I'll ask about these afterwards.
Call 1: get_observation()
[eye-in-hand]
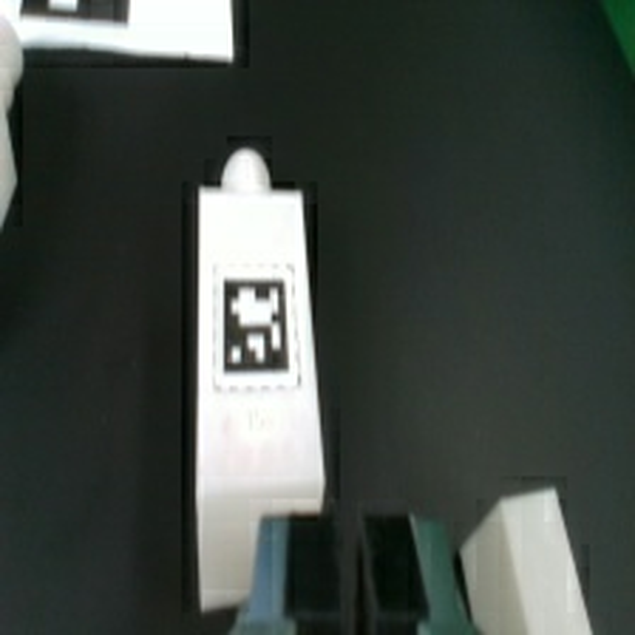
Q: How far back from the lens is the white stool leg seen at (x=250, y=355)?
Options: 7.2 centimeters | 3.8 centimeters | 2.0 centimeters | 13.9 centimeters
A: 13.9 centimeters
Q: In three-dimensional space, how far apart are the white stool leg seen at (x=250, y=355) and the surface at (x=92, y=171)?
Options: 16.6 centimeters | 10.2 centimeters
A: 10.2 centimeters
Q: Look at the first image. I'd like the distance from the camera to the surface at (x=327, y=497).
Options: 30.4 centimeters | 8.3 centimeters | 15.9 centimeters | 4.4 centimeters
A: 15.9 centimeters
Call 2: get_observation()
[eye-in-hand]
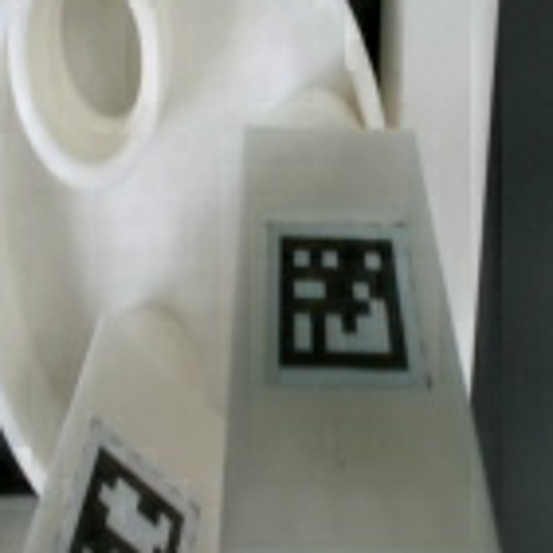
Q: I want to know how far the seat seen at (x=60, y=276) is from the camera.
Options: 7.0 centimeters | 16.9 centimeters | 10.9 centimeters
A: 16.9 centimeters
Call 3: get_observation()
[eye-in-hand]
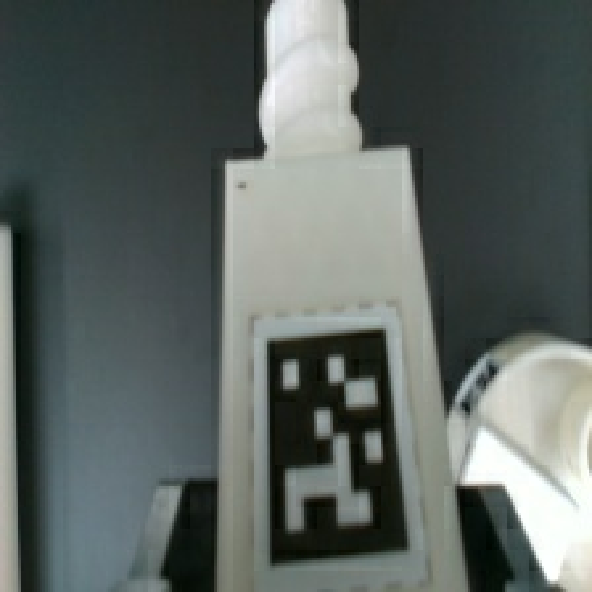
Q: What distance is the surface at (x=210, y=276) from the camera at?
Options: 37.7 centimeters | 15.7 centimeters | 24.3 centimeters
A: 24.3 centimeters
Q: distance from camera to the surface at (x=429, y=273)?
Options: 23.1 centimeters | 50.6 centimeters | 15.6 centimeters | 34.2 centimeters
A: 23.1 centimeters
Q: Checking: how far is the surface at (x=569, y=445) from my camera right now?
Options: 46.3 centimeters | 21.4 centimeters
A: 21.4 centimeters
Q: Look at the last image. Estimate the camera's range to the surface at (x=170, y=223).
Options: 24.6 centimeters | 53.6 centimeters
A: 24.6 centimeters
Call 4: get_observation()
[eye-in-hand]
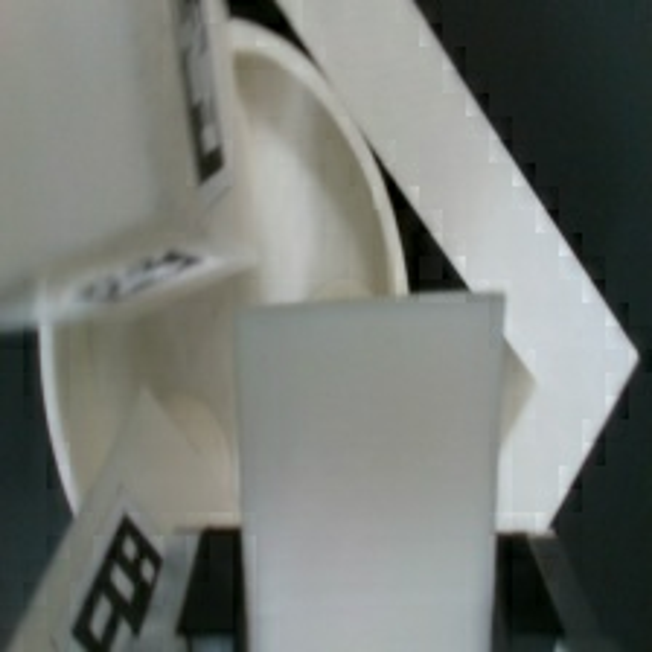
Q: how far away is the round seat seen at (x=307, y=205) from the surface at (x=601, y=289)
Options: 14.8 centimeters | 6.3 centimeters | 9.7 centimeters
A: 9.7 centimeters
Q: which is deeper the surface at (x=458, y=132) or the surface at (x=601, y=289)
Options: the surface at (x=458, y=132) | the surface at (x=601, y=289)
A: the surface at (x=601, y=289)
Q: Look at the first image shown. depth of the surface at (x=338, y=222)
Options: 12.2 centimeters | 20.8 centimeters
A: 20.8 centimeters
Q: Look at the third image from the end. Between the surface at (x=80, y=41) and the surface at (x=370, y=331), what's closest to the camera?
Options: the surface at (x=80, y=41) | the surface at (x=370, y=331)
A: the surface at (x=370, y=331)
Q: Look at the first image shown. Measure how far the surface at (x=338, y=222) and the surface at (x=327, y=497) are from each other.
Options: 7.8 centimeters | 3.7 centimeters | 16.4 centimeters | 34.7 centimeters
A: 7.8 centimeters
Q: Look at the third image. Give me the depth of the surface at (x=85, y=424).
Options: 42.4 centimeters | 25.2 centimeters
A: 25.2 centimeters
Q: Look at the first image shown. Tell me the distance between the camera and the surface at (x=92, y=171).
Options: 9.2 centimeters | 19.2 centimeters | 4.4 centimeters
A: 19.2 centimeters
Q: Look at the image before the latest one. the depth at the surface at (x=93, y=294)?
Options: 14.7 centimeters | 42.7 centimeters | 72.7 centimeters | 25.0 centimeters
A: 25.0 centimeters
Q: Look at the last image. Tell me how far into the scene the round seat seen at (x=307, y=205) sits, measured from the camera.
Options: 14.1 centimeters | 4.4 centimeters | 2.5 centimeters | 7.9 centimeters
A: 14.1 centimeters
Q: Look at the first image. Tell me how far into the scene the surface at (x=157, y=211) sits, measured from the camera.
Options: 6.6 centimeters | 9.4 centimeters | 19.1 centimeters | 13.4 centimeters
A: 19.1 centimeters
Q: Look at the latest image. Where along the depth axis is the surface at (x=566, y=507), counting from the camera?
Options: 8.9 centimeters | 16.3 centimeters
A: 16.3 centimeters
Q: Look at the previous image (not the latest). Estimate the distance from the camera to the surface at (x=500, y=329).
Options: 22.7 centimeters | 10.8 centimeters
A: 22.7 centimeters
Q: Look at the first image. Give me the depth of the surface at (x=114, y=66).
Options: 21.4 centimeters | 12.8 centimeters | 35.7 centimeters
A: 21.4 centimeters
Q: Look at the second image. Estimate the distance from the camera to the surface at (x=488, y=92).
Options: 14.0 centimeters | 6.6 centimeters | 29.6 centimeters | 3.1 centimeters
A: 14.0 centimeters
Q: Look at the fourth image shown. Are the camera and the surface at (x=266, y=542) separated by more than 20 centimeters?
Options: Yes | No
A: No
